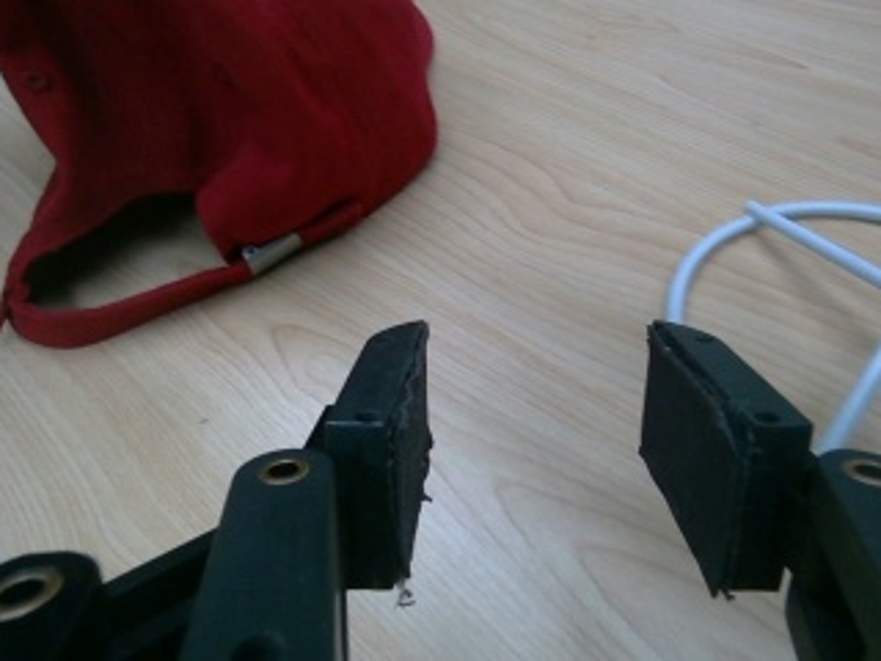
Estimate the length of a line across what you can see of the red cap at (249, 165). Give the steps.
Physical size ≈ 13.3 cm
Endpoints: (53, 172), (425, 159)
Size in the image = √((425 − 53)² + (172 − 159)²) = 372 px
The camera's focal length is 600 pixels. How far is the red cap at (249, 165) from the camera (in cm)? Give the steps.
Depth = focal length × physical size ÷ size in the image = 600 × 13.3 ÷ 372 = 21.5 cm
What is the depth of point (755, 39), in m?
0.325
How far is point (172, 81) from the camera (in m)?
0.197
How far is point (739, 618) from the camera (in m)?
0.145
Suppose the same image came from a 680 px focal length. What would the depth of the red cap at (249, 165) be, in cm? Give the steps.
Depth = focal length × physical size ÷ size in the image = 680 × 13.3 ÷ 372 = 24.3 cm
